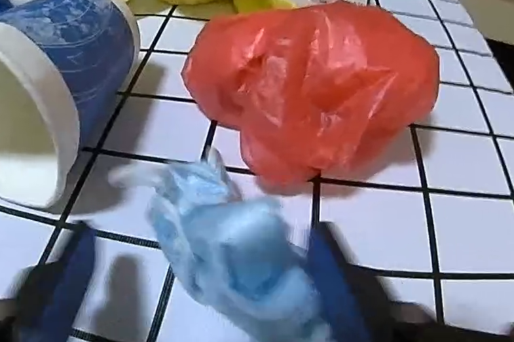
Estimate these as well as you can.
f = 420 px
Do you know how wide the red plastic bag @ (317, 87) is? 59 millimeters
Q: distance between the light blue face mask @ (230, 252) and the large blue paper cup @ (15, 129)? 92 millimeters
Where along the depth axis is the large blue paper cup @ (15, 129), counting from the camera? 145 millimeters
